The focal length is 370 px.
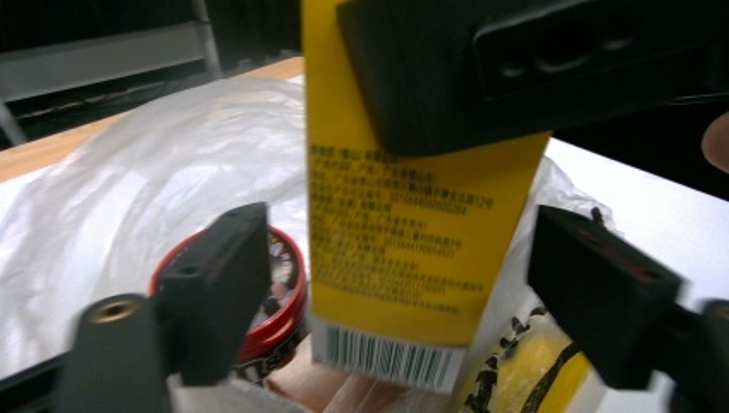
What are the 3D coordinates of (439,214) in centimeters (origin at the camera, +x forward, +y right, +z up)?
(9.4, 1.9, -0.2)

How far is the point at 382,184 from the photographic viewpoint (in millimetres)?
92

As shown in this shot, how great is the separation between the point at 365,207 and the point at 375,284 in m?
0.028

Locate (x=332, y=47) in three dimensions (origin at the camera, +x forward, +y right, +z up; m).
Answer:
(0.063, -0.005, 0.027)

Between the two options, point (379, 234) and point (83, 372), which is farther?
point (379, 234)

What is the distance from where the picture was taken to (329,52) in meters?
0.064

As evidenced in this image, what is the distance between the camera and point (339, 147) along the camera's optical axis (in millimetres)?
72

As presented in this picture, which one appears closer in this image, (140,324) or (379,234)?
(140,324)

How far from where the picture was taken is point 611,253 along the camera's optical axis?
0.075 meters

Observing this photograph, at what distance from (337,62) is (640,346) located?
0.076m

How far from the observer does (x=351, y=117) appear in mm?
69

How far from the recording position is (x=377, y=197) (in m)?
0.094

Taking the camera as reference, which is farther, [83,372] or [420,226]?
[420,226]

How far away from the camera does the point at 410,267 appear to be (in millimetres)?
105

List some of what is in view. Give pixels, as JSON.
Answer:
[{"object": "yellow-and-black packet", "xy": [532, 369]}, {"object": "red-rimmed round tin", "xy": [287, 291]}]

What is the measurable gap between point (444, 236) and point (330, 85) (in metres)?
0.050

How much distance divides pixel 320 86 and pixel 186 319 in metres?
0.049

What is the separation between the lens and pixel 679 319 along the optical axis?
0.067 m
